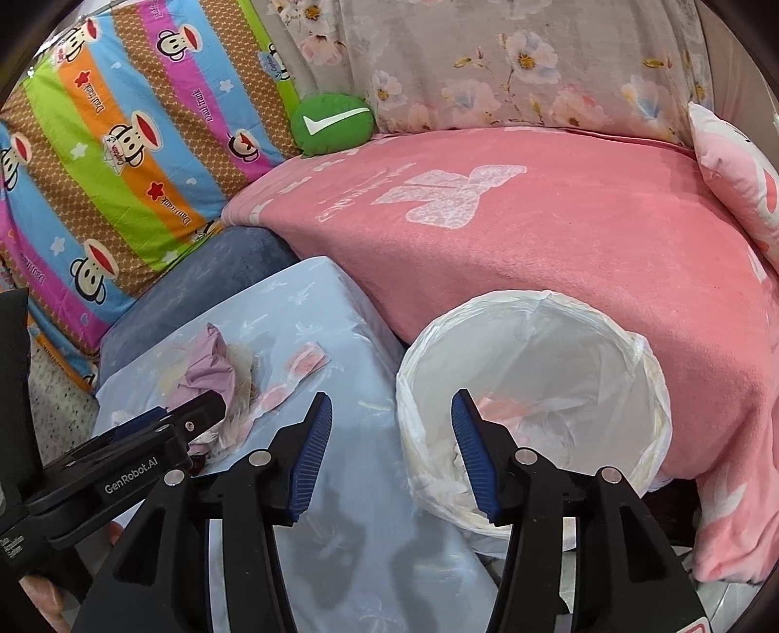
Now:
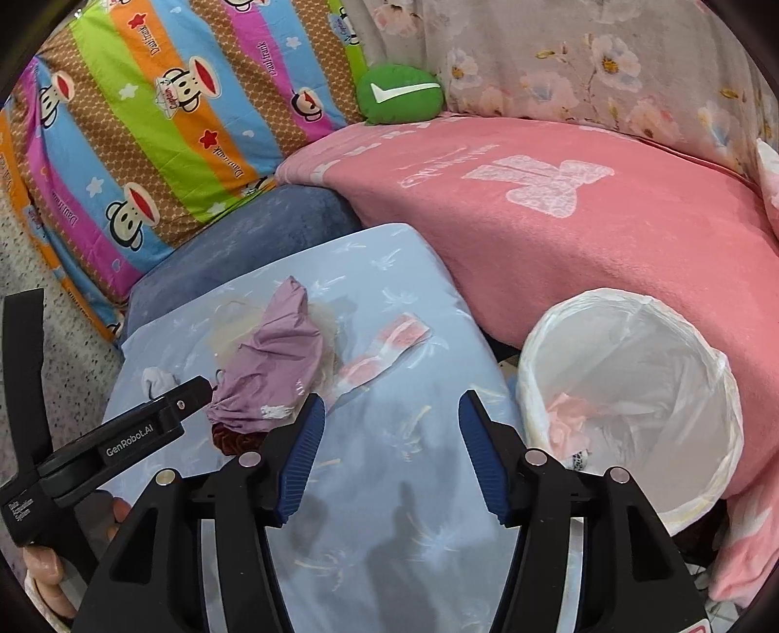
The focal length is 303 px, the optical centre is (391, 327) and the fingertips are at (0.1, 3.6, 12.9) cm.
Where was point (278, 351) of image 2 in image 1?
[204, 387]
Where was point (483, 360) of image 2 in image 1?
[373, 377]
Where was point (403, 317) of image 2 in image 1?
[305, 347]
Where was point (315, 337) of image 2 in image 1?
[230, 373]
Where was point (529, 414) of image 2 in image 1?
[402, 425]
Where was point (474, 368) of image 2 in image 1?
[364, 386]
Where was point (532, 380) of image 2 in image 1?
[407, 393]
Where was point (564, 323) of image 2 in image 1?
[451, 332]
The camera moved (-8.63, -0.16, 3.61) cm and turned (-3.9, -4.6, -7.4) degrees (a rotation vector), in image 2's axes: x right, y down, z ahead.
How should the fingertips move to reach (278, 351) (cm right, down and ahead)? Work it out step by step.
In image 1: (204, 387)
Lens distortion: too large to triangulate
Depth: about 27.7 cm
Right of the camera: about -11.0 cm
Down from the camera: about 2.3 cm
Offset = (right, down, depth) - fingertips = (-11.0, 2.3, 27.7) - (0.1, 3.6, 12.9) = (-11.1, -1.3, 14.8) cm
Between the fingers? no
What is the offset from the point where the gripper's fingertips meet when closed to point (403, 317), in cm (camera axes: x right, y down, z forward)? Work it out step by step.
In image 1: (305, 347)
Lens distortion: small
Corrected for the turn = (305, 347) rotated by (3.9, 4.6, 7.4) degrees = (330, 317)
Disparity in x = 330 - 403 = -73 px
Pixels from centre = 330 - 391 = -61 px
Depth = (focal length * move right - pixels from centre * move ahead) / disparity = (303 * (-8.63) - (-61) * 3.61) / (-73) = (-2614.89 - (-220.21)) / (-73) = -2394.68 / (-73) = 32.8 cm
Right of the camera = (x - centre x) * depth / focal length = (403 - 391) * 32.8 / 303 = 1.3 cm
Down from the camera = (y - centre y) * depth / focal length = (317 - 327) * 32.8 / 303 = -1.1 cm
Offset = (right, down, depth) - fingertips = (1.3, -1.1, 32.8) - (0.1, 3.6, 12.9) = (1.2, -4.7, 19.9) cm
Between the fingers? no
